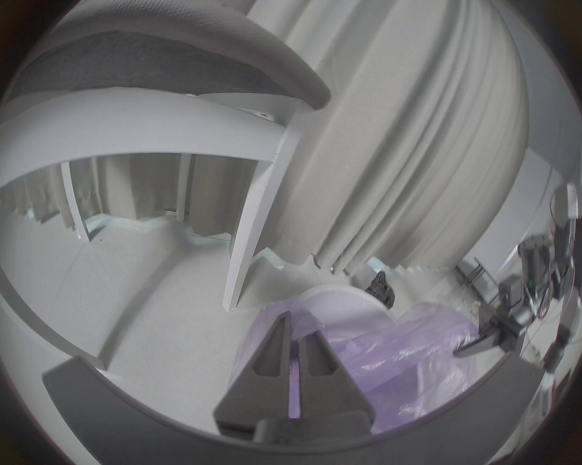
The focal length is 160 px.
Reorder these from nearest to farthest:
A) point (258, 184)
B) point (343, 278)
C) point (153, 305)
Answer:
1. point (258, 184)
2. point (153, 305)
3. point (343, 278)

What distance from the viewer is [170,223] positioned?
467 mm

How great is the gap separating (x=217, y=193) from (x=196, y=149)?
332 mm

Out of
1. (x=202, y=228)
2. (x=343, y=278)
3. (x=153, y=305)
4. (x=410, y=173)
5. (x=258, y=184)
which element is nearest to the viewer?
(x=258, y=184)

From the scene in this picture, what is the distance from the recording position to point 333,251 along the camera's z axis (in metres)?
0.547

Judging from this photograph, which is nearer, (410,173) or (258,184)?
(258,184)

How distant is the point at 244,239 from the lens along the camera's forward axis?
220mm

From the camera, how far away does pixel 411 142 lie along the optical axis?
32.2 cm

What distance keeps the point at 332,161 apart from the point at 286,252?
32.8 centimetres

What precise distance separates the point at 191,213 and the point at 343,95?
0.538 metres

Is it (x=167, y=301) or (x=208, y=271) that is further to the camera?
(x=208, y=271)

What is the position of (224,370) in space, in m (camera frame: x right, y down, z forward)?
(-0.135, 0.277, 0.237)

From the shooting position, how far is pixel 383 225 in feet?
1.512

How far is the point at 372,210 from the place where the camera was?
17.43 inches

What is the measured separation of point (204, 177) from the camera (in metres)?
0.374

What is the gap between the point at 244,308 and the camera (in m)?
0.368

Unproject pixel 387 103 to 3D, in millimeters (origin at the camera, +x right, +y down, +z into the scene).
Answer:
(230, -310, 269)

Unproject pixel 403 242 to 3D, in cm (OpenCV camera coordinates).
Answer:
(60.6, 5.3, 73.8)

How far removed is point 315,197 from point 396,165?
0.795ft

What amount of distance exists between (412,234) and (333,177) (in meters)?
0.625

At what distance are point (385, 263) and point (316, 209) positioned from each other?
0.663m

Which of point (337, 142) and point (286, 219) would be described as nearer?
point (337, 142)

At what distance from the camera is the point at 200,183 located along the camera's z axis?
1.260ft
